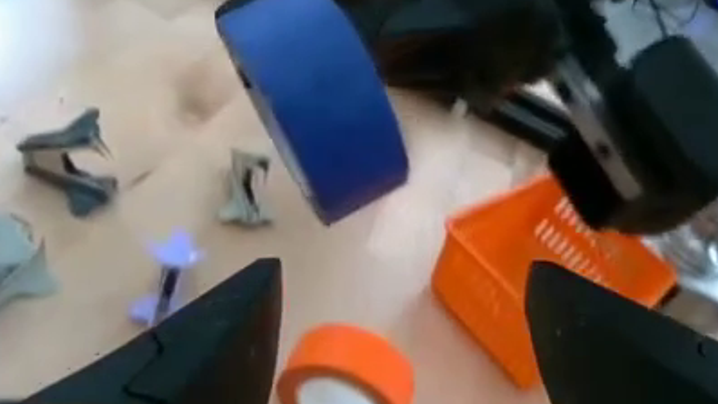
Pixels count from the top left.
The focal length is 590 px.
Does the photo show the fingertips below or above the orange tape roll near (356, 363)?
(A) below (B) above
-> B
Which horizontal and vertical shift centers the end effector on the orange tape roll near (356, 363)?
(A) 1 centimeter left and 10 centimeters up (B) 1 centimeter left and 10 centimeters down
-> B
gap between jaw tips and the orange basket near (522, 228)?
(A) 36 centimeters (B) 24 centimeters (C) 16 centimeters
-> A
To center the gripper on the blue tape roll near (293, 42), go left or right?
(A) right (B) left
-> B
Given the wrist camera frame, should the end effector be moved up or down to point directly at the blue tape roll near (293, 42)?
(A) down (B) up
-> B
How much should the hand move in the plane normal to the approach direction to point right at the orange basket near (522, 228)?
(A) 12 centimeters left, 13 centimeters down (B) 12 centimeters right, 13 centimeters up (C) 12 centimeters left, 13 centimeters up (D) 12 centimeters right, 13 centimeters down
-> D
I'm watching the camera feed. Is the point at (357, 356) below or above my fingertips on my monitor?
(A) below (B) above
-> A
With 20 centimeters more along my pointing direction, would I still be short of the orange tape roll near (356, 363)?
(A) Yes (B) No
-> B
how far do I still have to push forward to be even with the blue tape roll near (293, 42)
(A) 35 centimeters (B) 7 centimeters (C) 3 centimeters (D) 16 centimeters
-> C
